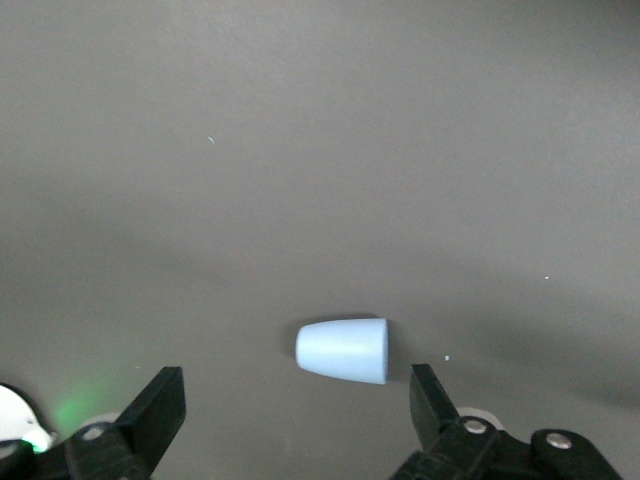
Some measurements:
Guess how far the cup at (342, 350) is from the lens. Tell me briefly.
The cup at (342, 350) lies at roughly 18.5 inches from the camera.

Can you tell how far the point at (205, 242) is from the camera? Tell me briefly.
The point at (205, 242) has a depth from the camera of 20.1 inches.

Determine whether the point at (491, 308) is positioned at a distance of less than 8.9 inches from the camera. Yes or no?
No

